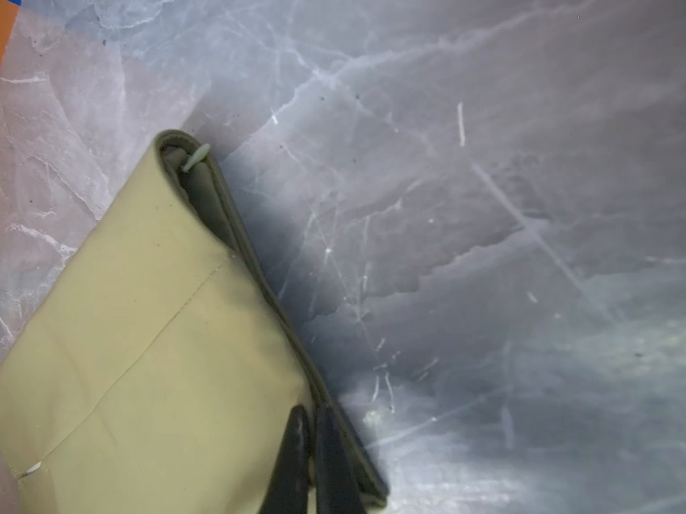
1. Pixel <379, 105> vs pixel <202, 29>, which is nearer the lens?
Pixel <379, 105>.
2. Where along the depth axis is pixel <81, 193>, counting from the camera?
19.8 cm.
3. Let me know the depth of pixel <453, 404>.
10.0 cm.
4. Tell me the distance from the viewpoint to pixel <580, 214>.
8.4 cm.
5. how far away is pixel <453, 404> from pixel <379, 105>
9.4 cm.
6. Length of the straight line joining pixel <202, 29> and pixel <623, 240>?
17.6 cm.
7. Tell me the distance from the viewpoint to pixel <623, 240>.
8.1 cm.
